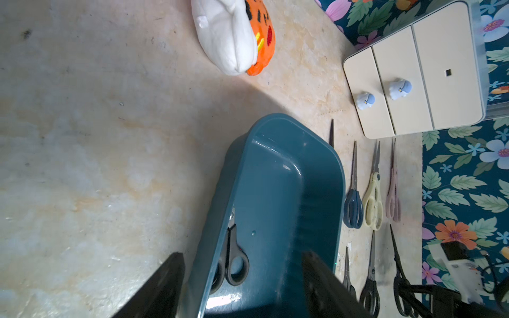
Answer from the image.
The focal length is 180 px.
Question: How distant is the scissors at x=370, y=297 from the gripper fingertips? No need to be exact.
Answer: 443 millimetres.

Question: How distant is the blue handle at x=352, y=210 from the gripper fingertips? No need to be exact.
Answer: 333 millimetres.

